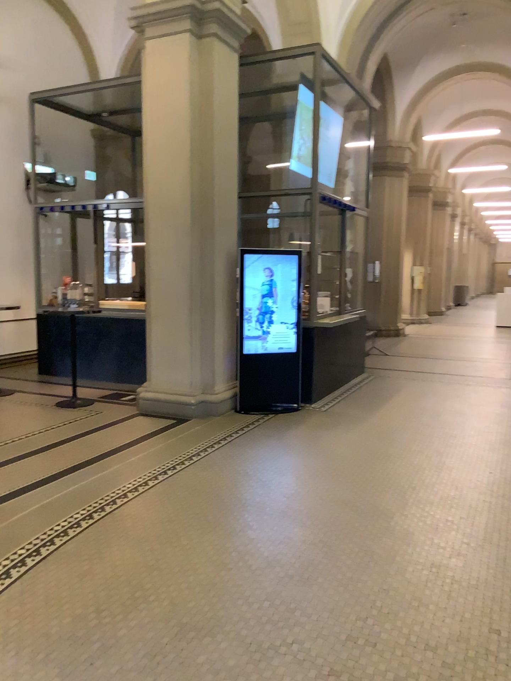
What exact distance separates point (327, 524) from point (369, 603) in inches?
33.4

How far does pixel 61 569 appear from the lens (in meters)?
2.91

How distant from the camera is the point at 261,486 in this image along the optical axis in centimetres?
407

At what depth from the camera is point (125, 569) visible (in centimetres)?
292

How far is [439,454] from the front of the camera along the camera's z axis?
4656mm

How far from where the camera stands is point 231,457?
4.72m

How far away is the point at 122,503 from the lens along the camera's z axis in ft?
12.3

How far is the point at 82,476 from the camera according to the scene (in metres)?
4.22

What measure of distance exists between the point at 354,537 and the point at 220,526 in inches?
31.2

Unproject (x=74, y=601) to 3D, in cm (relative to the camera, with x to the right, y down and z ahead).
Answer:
(-84, 125, 264)

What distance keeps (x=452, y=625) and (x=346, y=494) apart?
4.82 ft

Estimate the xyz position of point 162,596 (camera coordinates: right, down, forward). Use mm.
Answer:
(-437, 1248, 2689)

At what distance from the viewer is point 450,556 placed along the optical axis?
3105mm

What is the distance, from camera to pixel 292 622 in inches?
98.2

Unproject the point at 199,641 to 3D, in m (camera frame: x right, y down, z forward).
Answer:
(-0.23, 1.28, 2.36)
